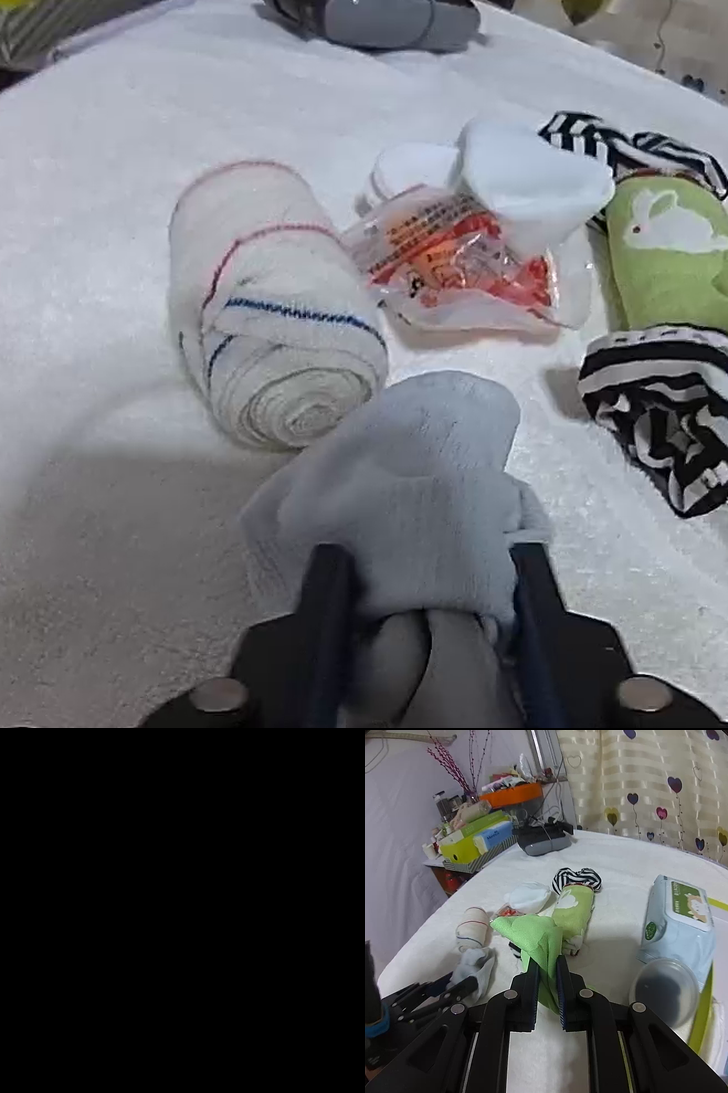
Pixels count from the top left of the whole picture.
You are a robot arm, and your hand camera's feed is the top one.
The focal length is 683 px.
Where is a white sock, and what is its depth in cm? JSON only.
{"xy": [534, 178], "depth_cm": 21.6}
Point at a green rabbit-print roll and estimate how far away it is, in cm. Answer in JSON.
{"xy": [689, 266], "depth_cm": 22.4}
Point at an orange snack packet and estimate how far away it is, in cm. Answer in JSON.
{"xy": [459, 272], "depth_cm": 20.1}
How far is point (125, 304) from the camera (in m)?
0.186
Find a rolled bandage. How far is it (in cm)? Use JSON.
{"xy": [270, 312], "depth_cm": 13.9}
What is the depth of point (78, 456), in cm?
14.7
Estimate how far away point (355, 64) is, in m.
0.360
